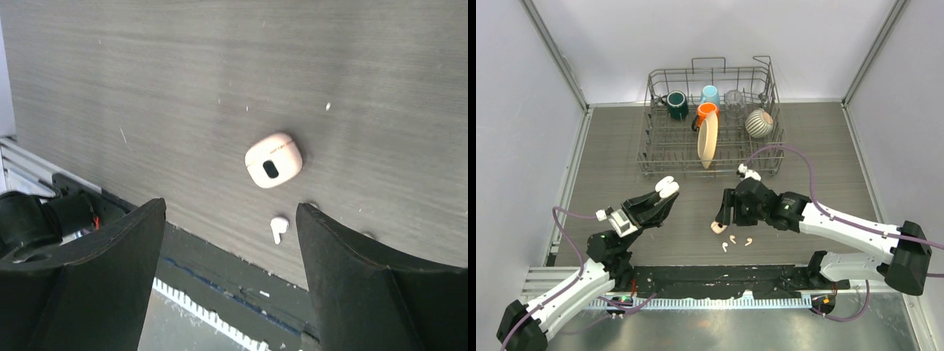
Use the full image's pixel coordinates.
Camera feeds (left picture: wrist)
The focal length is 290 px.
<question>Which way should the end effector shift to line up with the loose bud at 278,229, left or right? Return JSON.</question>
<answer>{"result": "right"}</answer>
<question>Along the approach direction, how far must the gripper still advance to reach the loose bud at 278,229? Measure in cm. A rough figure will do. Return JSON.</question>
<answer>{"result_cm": 6}</answer>
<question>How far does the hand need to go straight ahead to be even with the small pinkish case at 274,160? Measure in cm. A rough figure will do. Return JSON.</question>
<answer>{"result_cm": 9}</answer>
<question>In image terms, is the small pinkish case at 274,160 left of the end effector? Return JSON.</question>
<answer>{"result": false}</answer>
